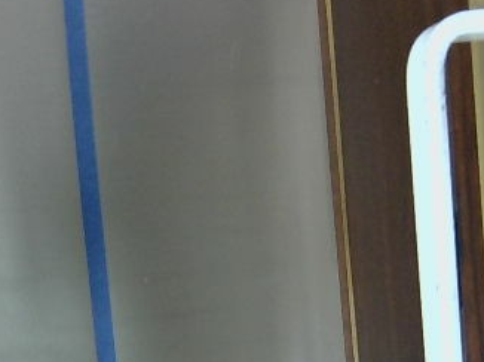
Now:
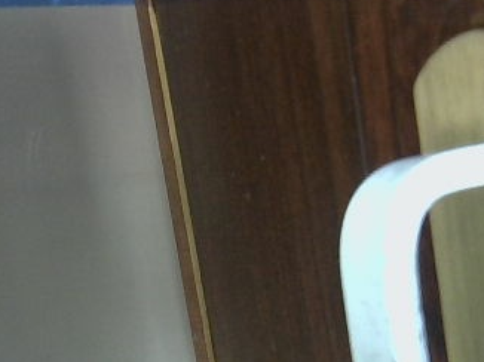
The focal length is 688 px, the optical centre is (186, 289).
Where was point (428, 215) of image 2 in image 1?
[472, 61]
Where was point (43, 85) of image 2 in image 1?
[246, 11]
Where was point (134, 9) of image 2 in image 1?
out of view
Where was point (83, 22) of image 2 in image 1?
out of view
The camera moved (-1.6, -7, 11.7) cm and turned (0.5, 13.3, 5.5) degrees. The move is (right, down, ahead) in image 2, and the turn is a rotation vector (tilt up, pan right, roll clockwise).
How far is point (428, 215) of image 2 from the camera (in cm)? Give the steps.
Same point in image 1: (472, 61)
Lens distortion: small
Without the rotation = (472, 61) rotated by (-0.5, -13.3, -5.5) degrees = (277, 64)
Parallax in x = 277 - 428 = -151 px
Pixels from centre = 277 - 186 = 91 px
Depth = (focal length * move right - pixels from centre * move ahead) / parallax = (688 * (-1.6) - 91 * 11.7) / (-151) = (-1100.8 - 1064.7) / (-151) = -2165.5 / (-151) = 14.3 cm
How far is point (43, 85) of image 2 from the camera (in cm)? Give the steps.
Same point in image 1: (246, 11)
Lens distortion: small
Without the rotation = (246, 11) rotated by (-0.5, -13.3, -5.5) degrees = (59, 18)
Parallax in y = 18 - 85 = -67 px
Pixels from centre = 18 - 289 = -271 px
Depth = (focal length * move down - pixels from centre * move ahead) / parallax = (688 * (-7) - (-271) * 11.7) / (-67) = (-4816 - (-3170.7)) / (-67) = -1645.3 / (-67) = 24.6 cm
